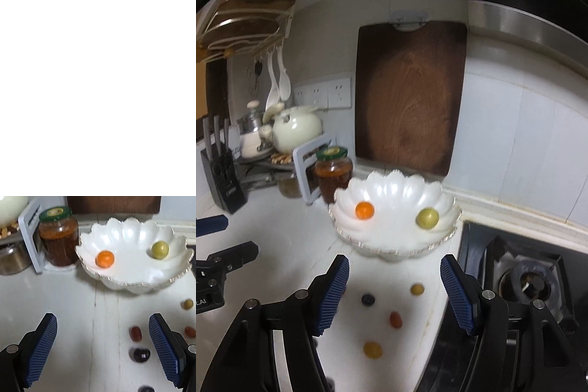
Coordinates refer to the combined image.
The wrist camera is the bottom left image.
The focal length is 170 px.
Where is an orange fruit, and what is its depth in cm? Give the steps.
Pixel: (104, 259)
Opposite edges: (98, 267), (111, 251)
Span in pixels = sqrt((111 - 98)^2 + (267 - 251)^2) = 21 px
Physical span: about 4.8 cm
Depth = focal length * physical span / span in pixels = 170 * 4.8 / 21 = 38.9 cm
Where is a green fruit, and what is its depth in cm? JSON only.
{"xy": [159, 250], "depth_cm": 41.4}
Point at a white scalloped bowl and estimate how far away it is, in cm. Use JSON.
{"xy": [176, 253], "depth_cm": 41.9}
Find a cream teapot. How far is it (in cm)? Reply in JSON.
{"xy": [0, 204], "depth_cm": 32.4}
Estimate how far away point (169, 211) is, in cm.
48.9
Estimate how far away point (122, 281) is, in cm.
38.7
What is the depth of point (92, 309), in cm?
34.4
